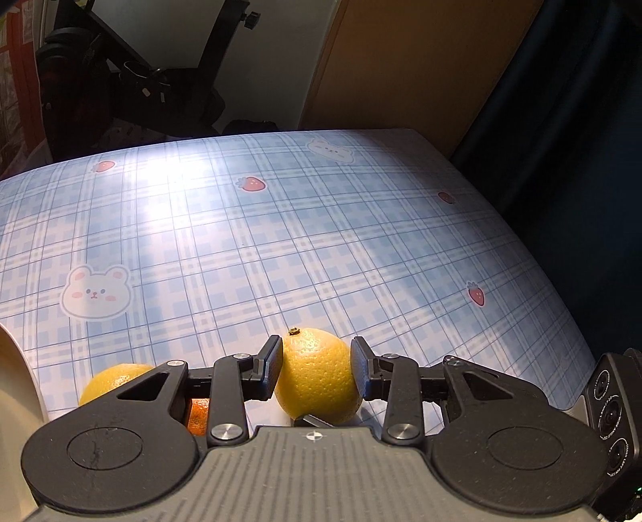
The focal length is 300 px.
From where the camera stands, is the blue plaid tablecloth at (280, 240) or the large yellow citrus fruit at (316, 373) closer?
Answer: The large yellow citrus fruit.
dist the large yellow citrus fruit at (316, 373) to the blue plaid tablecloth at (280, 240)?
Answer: Approx. 0.151 m.
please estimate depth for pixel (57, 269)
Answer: Approx. 0.181 m.
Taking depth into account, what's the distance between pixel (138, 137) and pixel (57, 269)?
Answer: Approx. 0.984 m.
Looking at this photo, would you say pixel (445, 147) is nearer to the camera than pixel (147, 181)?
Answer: No.
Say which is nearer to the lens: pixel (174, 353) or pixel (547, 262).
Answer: Pixel (174, 353).
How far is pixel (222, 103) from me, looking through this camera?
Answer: Approx. 0.775 m.
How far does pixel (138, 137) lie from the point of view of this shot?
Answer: Approx. 0.899 m.
